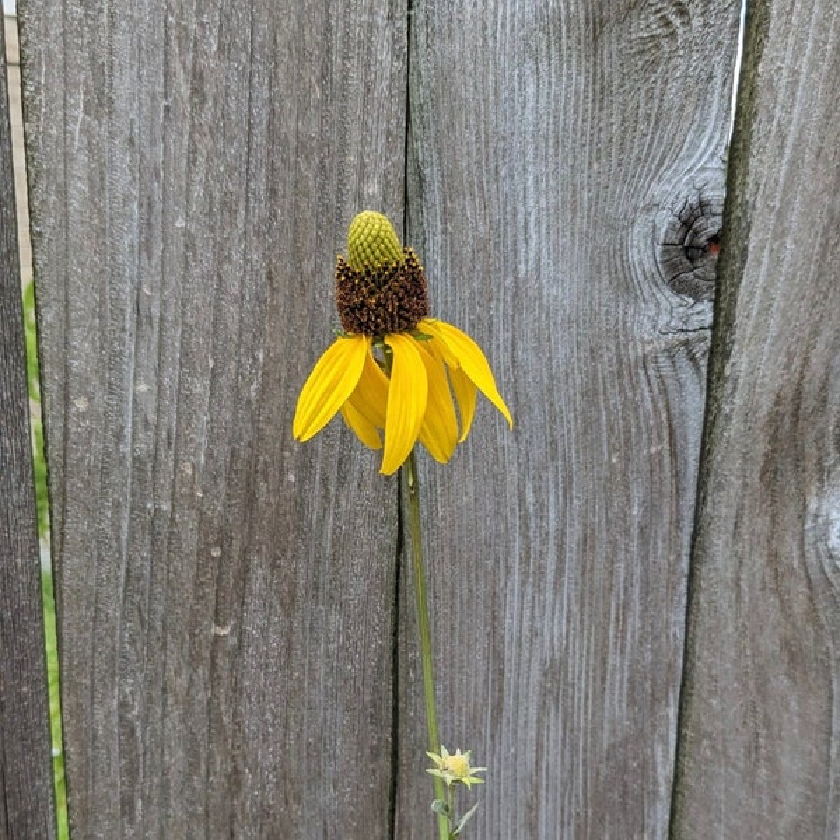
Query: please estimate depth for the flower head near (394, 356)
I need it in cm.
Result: Depth: 39.0 cm.
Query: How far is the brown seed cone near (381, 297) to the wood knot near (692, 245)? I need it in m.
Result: My estimate is 0.164 m.
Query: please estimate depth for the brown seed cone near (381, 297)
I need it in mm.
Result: Maybe 403 mm.
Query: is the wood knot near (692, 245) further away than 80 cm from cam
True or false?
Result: False
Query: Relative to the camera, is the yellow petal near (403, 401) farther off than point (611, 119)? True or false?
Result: False
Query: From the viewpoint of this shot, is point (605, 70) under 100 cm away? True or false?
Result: True
